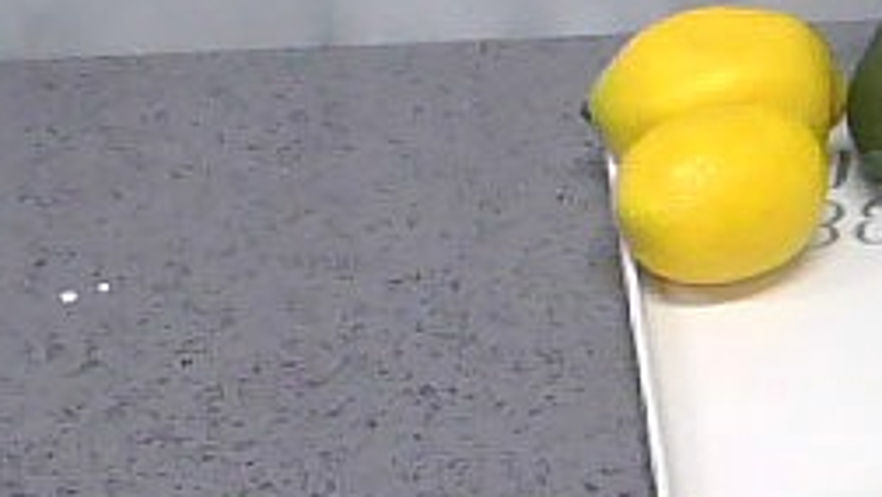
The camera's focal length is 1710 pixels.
[request] Does the yellow lemon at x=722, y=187 appear somewhere other than left of the photo's centre?
[reply] yes
[request] To slide the yellow lemon to the nearest side edge of the photo, which way should it move, right or left?
[reply] right
